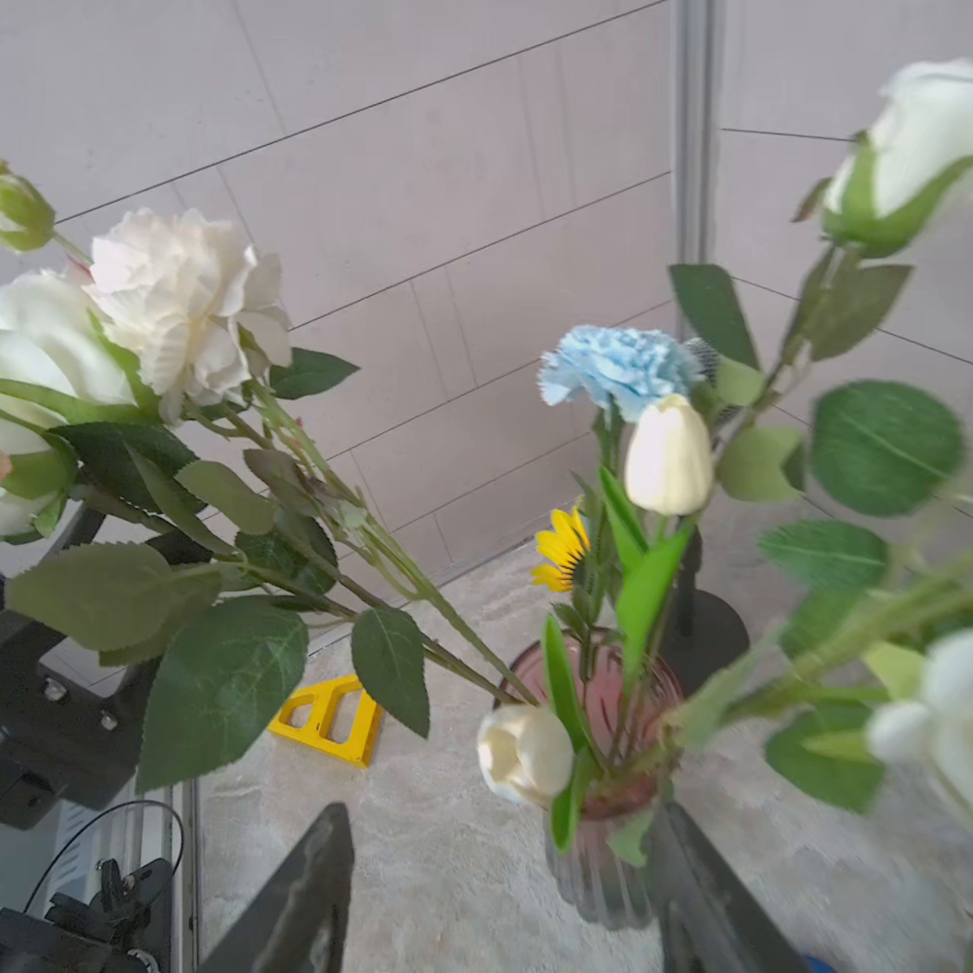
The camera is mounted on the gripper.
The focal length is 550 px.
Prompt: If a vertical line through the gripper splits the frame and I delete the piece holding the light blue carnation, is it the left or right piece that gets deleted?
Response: Right.

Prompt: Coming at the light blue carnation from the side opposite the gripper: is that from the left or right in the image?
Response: Right.

